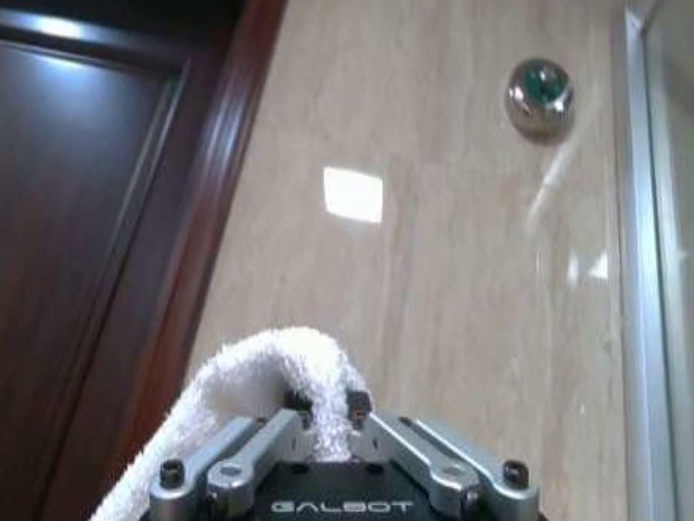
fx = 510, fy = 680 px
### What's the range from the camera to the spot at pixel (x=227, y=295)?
65.6 cm.

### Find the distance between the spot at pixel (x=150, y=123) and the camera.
86.4 cm.

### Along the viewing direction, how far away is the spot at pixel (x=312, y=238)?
68.4 cm.

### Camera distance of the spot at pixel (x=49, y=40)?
92.7 cm.

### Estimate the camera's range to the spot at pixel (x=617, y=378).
62.0 cm.

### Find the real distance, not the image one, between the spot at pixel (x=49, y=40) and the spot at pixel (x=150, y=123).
27.6 cm.

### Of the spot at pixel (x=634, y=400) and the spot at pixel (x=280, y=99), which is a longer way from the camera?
The spot at pixel (x=280, y=99).

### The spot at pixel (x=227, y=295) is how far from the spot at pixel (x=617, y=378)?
47.1 cm.

